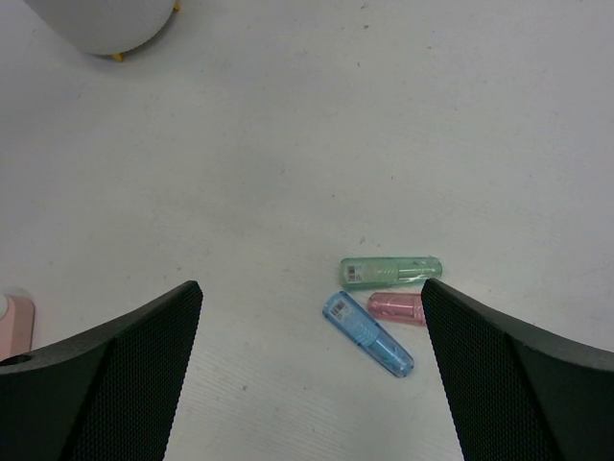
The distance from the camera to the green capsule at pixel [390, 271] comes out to 311 millimetres.
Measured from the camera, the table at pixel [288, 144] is 368 millimetres away.
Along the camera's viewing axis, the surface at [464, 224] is 327 millimetres out.
